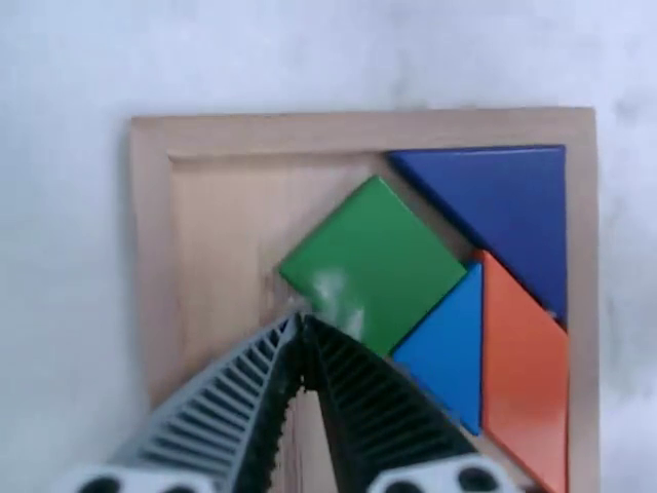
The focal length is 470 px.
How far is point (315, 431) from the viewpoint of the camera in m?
0.122

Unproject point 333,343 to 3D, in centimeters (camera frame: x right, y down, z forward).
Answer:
(0.4, 2.4, 11.0)

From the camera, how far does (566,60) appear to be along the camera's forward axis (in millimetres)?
119

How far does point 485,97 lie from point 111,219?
9.6cm

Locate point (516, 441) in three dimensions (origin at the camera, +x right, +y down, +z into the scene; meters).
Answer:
(0.051, 0.052, 0.121)

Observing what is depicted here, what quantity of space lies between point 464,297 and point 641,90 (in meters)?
0.072

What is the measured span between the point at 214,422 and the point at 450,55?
0.326 ft

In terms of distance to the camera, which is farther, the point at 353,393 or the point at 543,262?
the point at 543,262

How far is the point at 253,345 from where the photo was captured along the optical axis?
10.8cm

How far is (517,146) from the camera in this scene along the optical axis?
0.374 feet

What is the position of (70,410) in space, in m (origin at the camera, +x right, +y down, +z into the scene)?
(-0.060, 0.041, 0.113)

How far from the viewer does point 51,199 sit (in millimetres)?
108

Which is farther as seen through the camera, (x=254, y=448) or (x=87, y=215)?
(x=87, y=215)

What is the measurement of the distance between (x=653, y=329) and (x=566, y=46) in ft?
0.262

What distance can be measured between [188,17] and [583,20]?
0.319 feet

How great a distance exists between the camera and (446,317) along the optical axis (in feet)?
0.375

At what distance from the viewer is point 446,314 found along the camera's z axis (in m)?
0.114

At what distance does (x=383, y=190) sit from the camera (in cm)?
11.0

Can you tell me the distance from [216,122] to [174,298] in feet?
0.137

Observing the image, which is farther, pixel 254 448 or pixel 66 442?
pixel 66 442

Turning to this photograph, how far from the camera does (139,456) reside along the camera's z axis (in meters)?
0.083
